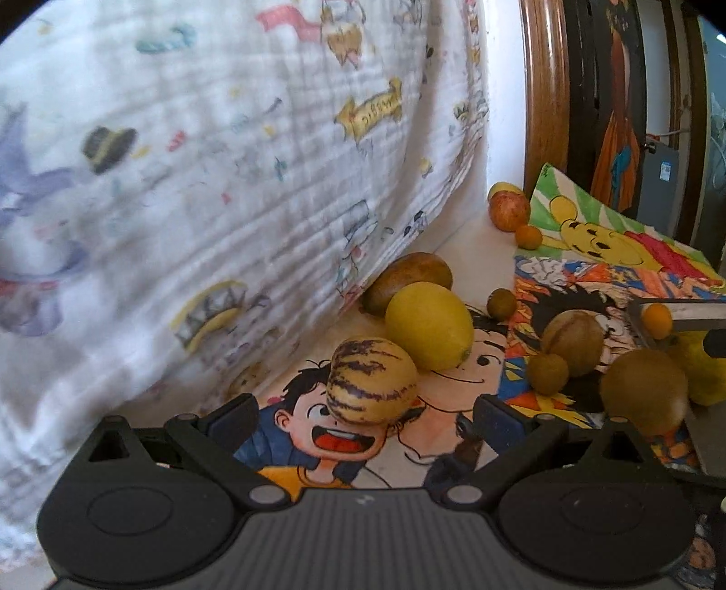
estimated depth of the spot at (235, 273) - 12.6 cm.
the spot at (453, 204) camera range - 41.6 cm.
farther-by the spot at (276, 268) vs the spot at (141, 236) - 5.8 cm.
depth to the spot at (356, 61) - 14.1 cm.
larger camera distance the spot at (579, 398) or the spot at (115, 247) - The spot at (579, 398).
